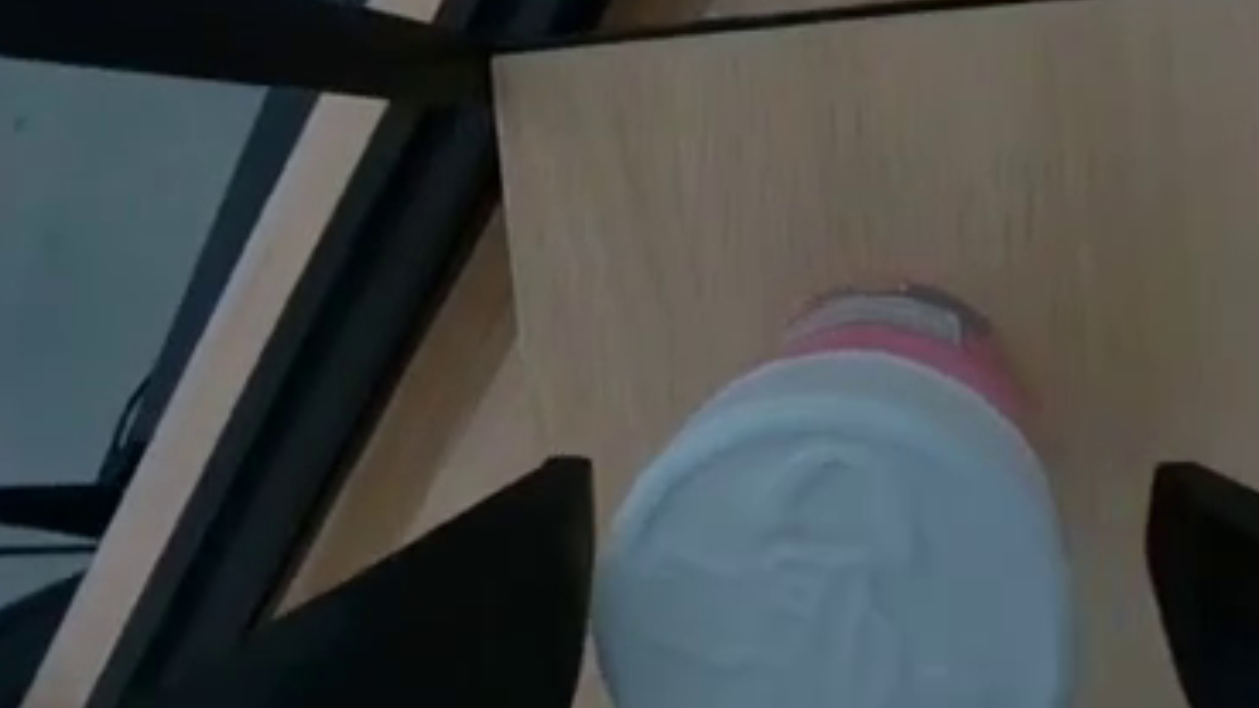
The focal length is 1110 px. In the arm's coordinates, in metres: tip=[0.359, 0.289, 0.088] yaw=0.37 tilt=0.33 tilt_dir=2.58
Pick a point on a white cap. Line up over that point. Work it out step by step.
White cap: pixel (833, 593)
Spot straight below the gripper: (894, 519)
Gap right in the image: about -0.002 m
Gap up in the image: about 0.002 m
Image right, in the arm's axes = (cos(yaw), sin(yaw)) = (cos(0.37), sin(0.37)) = (0.932, 0.362)
Image up, in the arm's axes = (-sin(yaw), cos(yaw)) = (-0.362, 0.932)
Move = gap right * image right + gap up * image up = -0.002 * (0.932, 0.362) + 0.002 * (-0.362, 0.932) = (-0.003, 0.001) m
Target = tip + move = (0.359, 0.289) + (-0.003, 0.001) = (0.356, 0.290) m
Length of the move = sqrt((-0.003)^2 + 0.001^2) = 0.003 m
Lined up before moving (within 0.02 m)? 0.003 < 0.02, so yes
